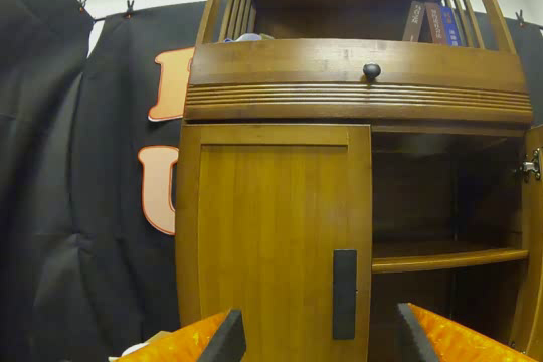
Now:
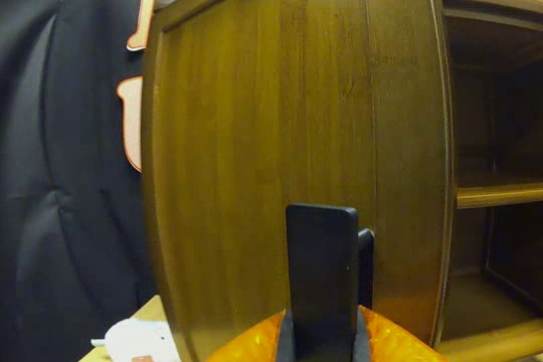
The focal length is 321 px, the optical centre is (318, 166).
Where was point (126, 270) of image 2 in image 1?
[134, 309]
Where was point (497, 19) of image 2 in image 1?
[438, 131]
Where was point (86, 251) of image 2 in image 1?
[100, 289]
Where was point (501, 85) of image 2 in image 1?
[461, 166]
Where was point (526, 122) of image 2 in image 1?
[477, 197]
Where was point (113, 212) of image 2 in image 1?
[126, 258]
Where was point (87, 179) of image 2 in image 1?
[106, 227]
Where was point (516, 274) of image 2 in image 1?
[471, 321]
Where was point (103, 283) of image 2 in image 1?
[112, 318]
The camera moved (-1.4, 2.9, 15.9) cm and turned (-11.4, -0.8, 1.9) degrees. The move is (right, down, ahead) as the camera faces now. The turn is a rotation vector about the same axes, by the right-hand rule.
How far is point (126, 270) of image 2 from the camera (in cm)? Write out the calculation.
Same point in image 1: (134, 309)
Lens distortion: too large to triangulate
Depth ≈ 81.8 cm
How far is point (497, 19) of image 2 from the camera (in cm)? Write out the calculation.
Same point in image 1: (438, 131)
Lens distortion: too large to triangulate
Depth ≈ 29.0 cm
